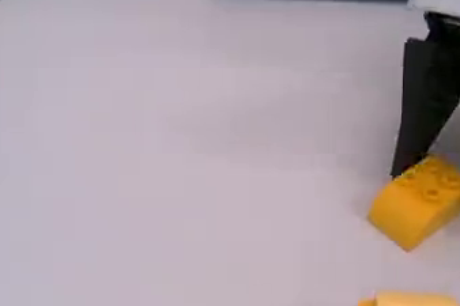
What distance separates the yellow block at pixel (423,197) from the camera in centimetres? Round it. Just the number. 28
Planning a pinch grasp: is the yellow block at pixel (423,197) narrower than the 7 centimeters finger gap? yes
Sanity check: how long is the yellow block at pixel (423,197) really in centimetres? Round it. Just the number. 5
